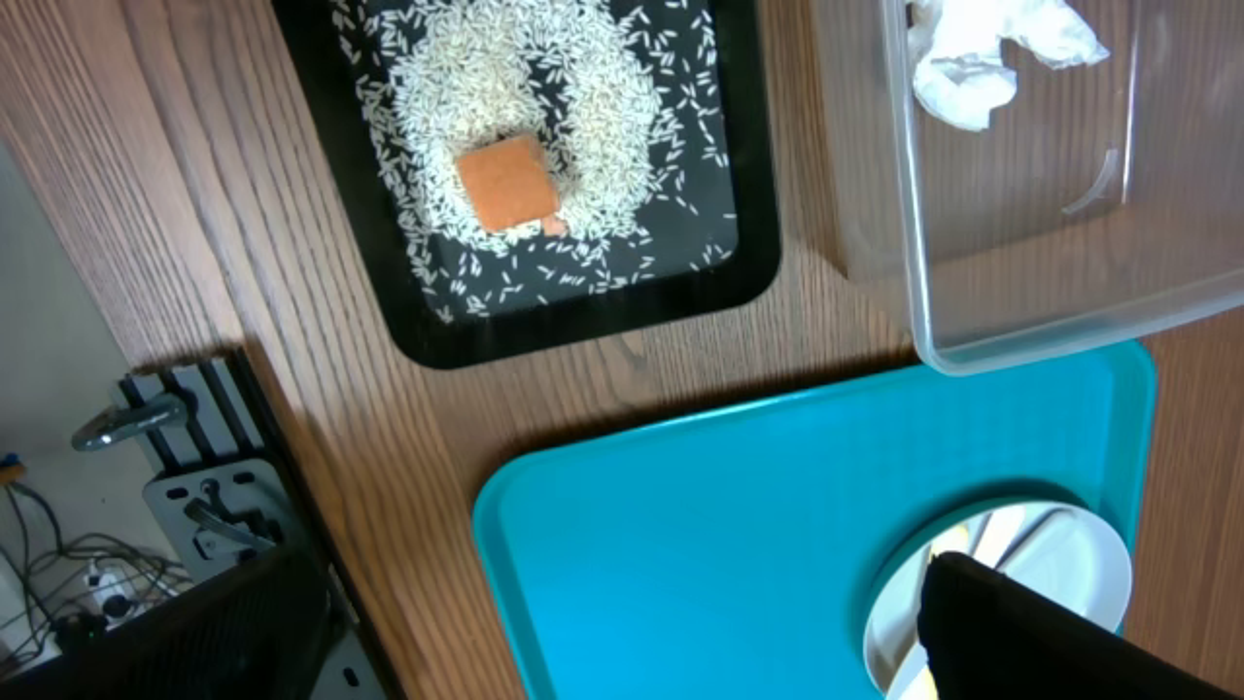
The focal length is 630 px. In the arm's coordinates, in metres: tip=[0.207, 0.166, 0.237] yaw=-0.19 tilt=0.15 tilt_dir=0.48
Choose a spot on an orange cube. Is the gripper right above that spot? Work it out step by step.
Orange cube: at (502, 174)
Spot straight below the gripper: (566, 249)
Offset right in the image ~ -0.029 m
Offset up in the image ~ 0.039 m
Image right, in the arm's axes = (cos(yaw), sin(yaw)) = (cos(-0.19), sin(-0.19)) = (0.982, -0.189)
Image up, in the arm's axes = (-sin(yaw), cos(yaw)) = (0.189, 0.982)
Move = offset right * image right + offset up * image up = -0.029 * (0.982, -0.189) + 0.039 * (0.189, 0.982) = (-0.021, 0.044) m
Target = tip + move = (0.207, 0.166) + (-0.021, 0.044) = (0.186, 0.210) m
Length of the move = sqrt((-0.021)**2 + 0.044**2) = 0.049 m
Lined up (within 0.02 m)? 0.049 >= 0.02, so no
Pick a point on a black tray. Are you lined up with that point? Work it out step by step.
Black tray: at (448, 347)
Spot straight below the gripper: (566, 249)
Offset right in the image ~ -0.062 m
Offset up in the image ~ -0.049 m
Image right, in the arm's axes = (cos(yaw), sin(yaw)) = (cos(-0.19), sin(-0.19)) = (0.982, -0.189)
Image up, in the arm's axes = (-sin(yaw), cos(yaw)) = (0.189, 0.982)
Move = offset right * image right + offset up * image up = -0.062 * (0.982, -0.189) + (-0.049) * (0.189, 0.982) = (-0.070, -0.036) m
Target = tip + move = (0.207, 0.166) + (-0.070, -0.036) = (0.137, 0.130) m
Length of the move = sqrt((-0.070)**2 + (-0.036)**2) = 0.079 m
Lined up (within 0.02 m)? 0.079 >= 0.02, so no
